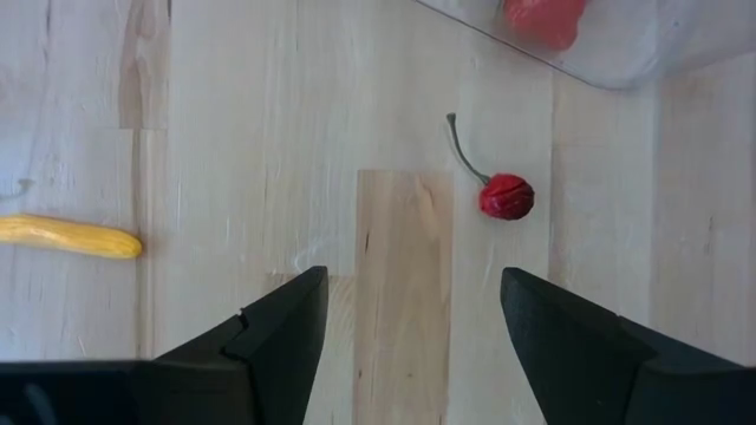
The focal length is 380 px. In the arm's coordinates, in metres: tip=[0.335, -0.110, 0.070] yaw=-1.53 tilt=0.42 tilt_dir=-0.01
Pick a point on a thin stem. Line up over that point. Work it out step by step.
Thin stem: pixel (481, 176)
Where the gripper would land: (401, 268)
Gap right in the image ≈ 0.036 m
Gap up in the image ≈ 0.041 m
Image right, in the arm's axes = (cos(yaw), sin(yaw)) = (cos(-1.53), sin(-1.53)) = (0.041, -0.999)
Image up, in the arm's axes = (-sin(yaw), cos(yaw)) = (0.999, 0.041)
Move = gap right × image right + gap up × image up = 0.036 × (0.041, -0.999) + 0.041 × (0.999, 0.041) = (0.042, -0.034) m
Target = tip + move = (0.335, -0.110) + (0.042, -0.034) = (0.377, -0.144) m
Length of the move = √(0.042² + (-0.034)²) = 0.054 m
Lined up to begin with (within 0.02 m)? 0.054 ≥ 0.02, so no
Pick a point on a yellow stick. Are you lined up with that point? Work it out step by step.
Yellow stick: pixel (43, 231)
Where the gripper would land: (401, 268)
Gap right in the image ≈ -0.157 m
Gap up in the image ≈ 0.016 m
Image right, in the arm's axes = (cos(yaw), sin(yaw)) = (cos(-1.53), sin(-1.53)) = (0.041, -0.999)
Image up, in the arm's axes = (-sin(yaw), cos(yaw)) = (0.999, 0.041)
Move = gap right × image right + gap up × image up = -0.157 × (0.041, -0.999) + 0.016 × (0.999, 0.041) = (0.010, 0.157) m
Target = tip + move = (0.335, -0.110) + (0.010, 0.157) = (0.345, 0.047) m
Length of the move = √(0.010² + 0.157²) = 0.157 m
Lined up (within 0.02 m)? 0.157 ≥ 0.02, so no
